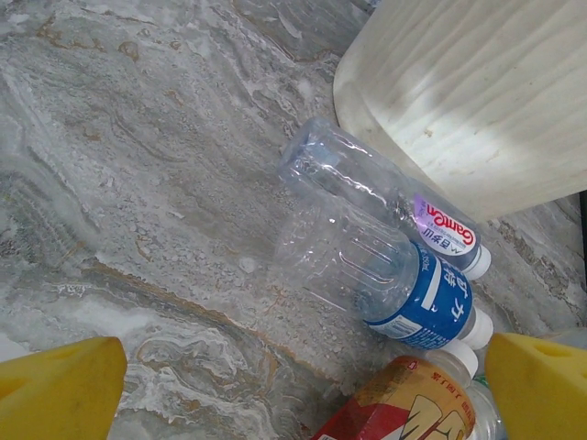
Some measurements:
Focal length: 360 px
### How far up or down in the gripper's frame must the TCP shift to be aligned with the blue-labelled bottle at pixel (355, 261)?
down: 3.6 centimeters

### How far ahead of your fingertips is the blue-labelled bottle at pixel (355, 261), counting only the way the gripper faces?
about 10.3 centimeters

